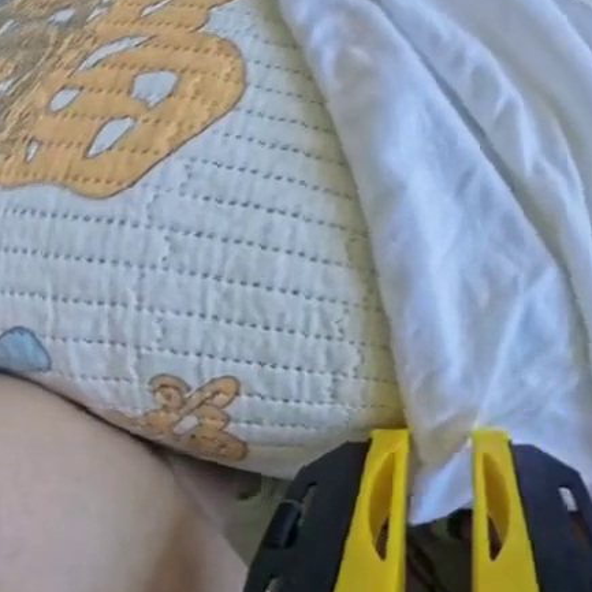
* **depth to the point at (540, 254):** 14 centimeters
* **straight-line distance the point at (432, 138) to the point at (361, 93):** 3 centimeters
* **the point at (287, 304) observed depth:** 14 centimeters
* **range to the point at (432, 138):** 14 centimeters
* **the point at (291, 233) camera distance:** 14 centimeters
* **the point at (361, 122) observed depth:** 14 centimeters
